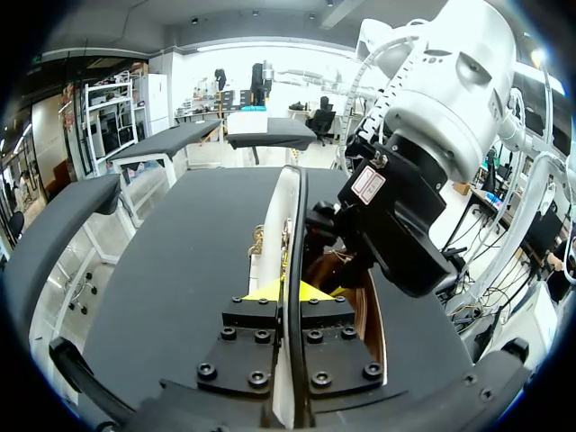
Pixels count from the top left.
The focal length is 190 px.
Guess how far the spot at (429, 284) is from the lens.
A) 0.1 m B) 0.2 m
A
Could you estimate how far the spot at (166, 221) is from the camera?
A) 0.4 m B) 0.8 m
A
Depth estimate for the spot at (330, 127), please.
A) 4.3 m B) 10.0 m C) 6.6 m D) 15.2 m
A
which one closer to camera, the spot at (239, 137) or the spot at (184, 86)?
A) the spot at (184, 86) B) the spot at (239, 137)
B
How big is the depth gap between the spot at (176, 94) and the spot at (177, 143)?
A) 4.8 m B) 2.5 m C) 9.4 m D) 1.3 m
B
